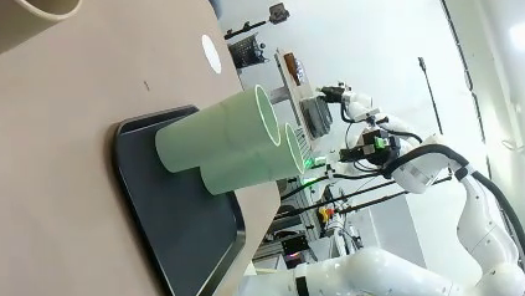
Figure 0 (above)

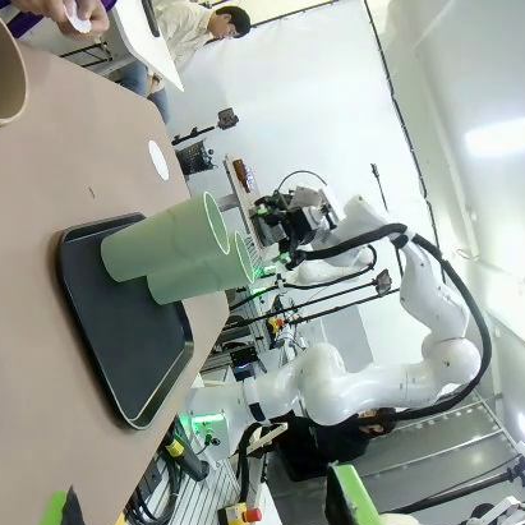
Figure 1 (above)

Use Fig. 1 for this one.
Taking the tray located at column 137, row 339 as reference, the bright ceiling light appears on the right side in the photo.
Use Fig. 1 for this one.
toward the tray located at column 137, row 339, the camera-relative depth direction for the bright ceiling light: closer
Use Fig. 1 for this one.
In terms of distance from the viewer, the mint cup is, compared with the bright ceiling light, closer.
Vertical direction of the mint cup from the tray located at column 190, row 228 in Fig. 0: up
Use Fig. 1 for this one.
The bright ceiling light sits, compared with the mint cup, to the right in the photo.
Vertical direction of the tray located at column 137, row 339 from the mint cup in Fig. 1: down
